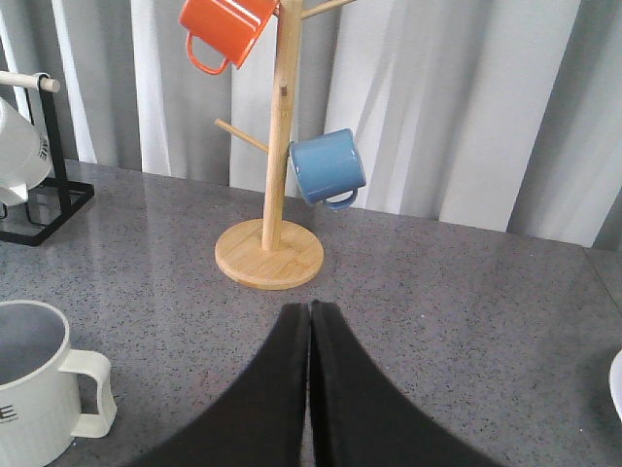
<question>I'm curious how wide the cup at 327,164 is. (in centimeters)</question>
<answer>6.9 centimeters</answer>
